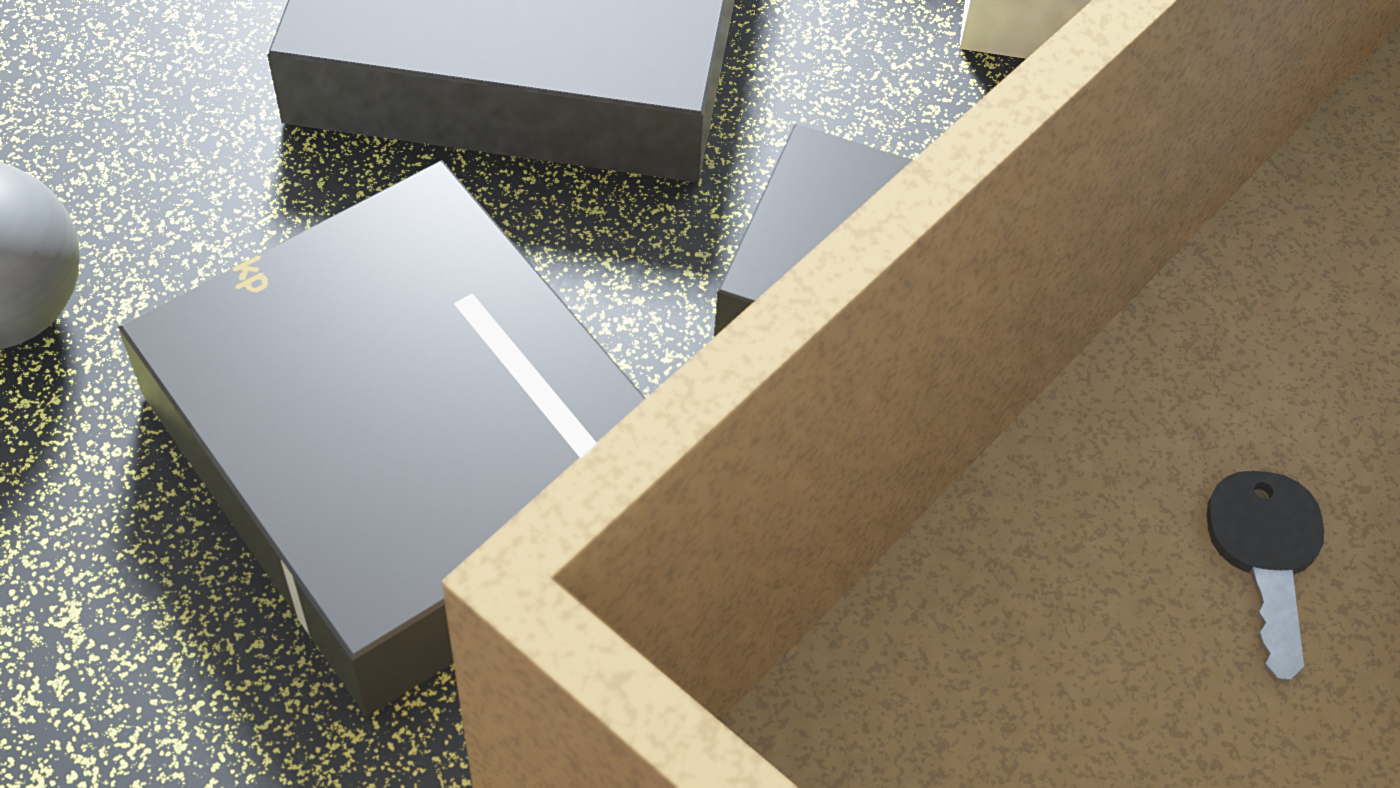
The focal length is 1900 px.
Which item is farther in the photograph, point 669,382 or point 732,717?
point 732,717

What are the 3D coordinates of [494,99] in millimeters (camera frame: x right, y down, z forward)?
(-46, -66, 428)

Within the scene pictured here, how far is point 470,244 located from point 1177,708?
0.559 feet

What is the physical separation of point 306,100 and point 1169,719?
9.22 inches

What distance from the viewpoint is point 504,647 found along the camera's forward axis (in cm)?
24.7

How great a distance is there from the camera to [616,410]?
375 millimetres

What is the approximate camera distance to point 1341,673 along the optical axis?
37.6 centimetres

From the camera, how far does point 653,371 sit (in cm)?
41.2

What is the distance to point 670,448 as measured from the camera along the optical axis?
10.24 inches

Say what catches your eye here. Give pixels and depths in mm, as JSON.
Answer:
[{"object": "box", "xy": [378, 412], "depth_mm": 372}]

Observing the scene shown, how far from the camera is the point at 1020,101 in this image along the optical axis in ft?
0.979

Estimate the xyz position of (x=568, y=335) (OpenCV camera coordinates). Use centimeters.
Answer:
(-2.7, -1.2, 38.4)

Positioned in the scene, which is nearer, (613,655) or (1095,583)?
(613,655)

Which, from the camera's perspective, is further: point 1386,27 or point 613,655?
point 1386,27

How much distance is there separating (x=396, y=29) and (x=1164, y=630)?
0.214m

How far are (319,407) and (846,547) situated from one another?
0.349 feet

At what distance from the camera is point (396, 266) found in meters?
0.392

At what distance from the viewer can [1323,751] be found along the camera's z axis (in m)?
0.366
